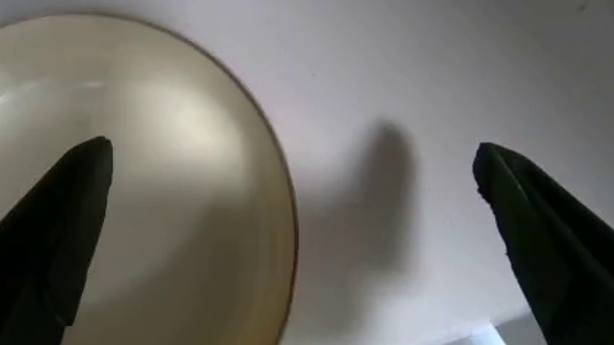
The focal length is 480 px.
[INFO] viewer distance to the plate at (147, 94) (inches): 6
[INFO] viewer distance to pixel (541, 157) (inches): 7
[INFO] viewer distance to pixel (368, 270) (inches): 6
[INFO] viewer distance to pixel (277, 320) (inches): 6
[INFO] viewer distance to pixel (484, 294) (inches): 6
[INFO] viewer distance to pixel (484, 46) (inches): 7
